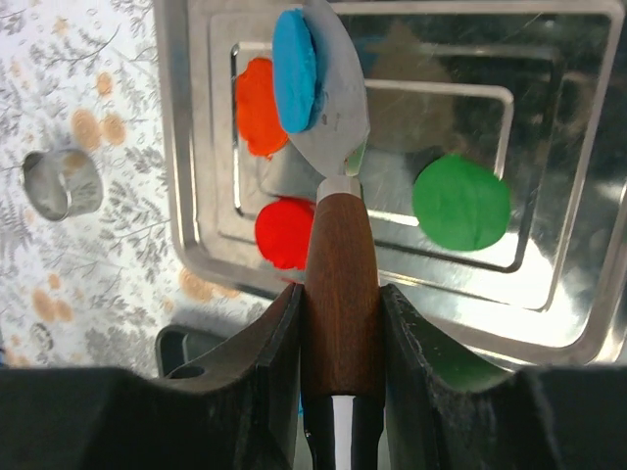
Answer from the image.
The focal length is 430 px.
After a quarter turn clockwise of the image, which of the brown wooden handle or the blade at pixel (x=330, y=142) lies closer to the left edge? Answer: the brown wooden handle
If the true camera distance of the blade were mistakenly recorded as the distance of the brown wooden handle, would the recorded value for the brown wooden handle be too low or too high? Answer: too high
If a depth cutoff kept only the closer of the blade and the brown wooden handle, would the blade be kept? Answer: no
